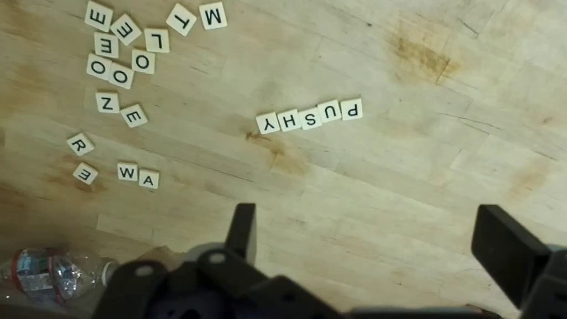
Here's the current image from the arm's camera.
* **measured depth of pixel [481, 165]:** 39.6 cm
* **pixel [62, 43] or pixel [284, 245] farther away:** pixel [284, 245]
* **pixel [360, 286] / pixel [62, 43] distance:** 39.6 cm
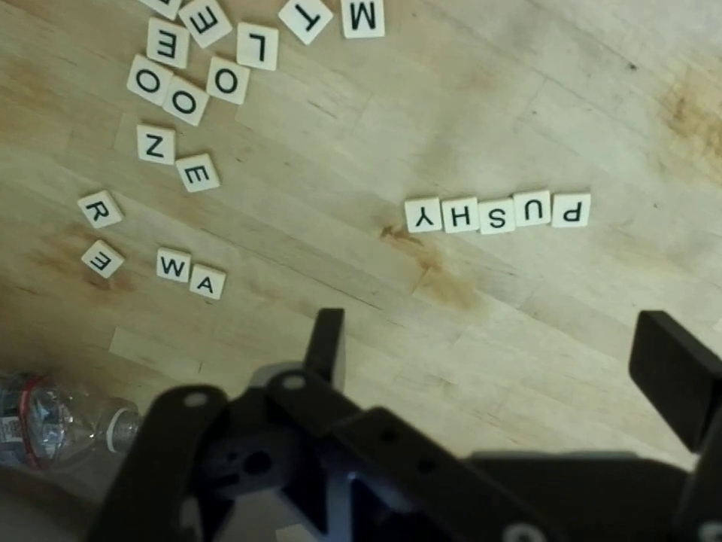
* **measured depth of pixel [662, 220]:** 28.4 cm
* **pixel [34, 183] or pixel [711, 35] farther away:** pixel [34, 183]
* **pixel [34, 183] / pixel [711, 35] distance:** 34.6 cm
